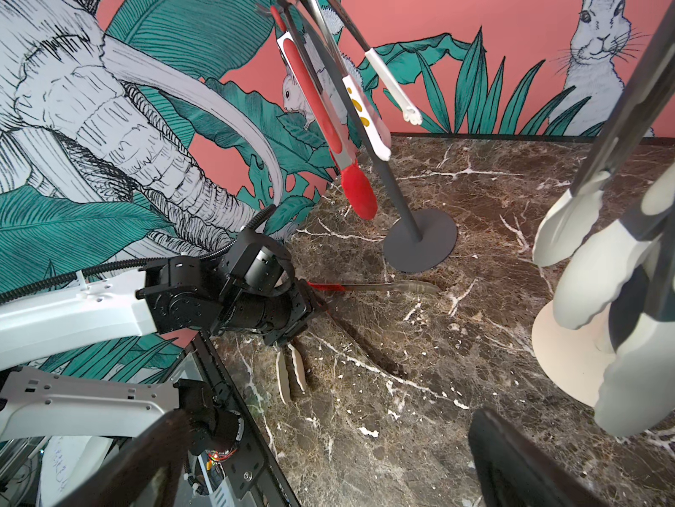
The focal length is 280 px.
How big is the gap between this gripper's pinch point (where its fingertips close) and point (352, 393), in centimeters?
39.8

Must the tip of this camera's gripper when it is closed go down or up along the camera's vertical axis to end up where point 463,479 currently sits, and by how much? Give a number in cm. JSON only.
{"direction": "down", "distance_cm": 19.7}

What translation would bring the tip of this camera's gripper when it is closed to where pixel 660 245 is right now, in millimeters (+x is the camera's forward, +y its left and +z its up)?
(57, -166, 57)

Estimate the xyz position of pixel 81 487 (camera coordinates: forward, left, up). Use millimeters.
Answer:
(60, 58, -49)

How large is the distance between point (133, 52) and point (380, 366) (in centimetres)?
68.0

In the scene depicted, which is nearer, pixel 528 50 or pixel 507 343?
pixel 507 343

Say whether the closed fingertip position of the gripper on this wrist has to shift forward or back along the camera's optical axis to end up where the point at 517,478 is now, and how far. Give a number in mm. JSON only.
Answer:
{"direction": "back", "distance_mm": 22}

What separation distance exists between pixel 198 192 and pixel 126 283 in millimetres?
394

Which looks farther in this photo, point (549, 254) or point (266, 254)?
point (266, 254)

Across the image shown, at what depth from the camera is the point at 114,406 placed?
35.0cm

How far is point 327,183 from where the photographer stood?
0.89 m

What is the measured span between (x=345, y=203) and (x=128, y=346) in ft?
2.04

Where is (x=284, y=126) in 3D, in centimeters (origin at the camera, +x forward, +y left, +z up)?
(74.0, 13.9, 30.8)

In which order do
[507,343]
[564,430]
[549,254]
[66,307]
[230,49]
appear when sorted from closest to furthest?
[549,254] < [66,307] < [564,430] < [507,343] < [230,49]

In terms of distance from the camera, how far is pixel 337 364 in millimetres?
498

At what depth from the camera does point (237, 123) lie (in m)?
0.66

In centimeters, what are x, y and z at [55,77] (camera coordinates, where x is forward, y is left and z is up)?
(45.3, 46.9, 27.2)

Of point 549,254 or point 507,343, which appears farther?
point 507,343

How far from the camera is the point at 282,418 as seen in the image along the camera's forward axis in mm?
491

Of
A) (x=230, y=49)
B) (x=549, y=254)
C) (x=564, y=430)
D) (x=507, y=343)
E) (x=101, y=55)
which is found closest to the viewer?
(x=549, y=254)

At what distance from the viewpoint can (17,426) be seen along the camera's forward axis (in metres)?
0.29

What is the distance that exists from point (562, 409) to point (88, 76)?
32.97 inches

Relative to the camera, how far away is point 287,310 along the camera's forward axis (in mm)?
432

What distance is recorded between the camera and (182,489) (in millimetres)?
504

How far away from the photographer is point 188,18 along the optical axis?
548mm

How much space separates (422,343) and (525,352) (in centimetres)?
13.3

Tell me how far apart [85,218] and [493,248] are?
29.63 inches
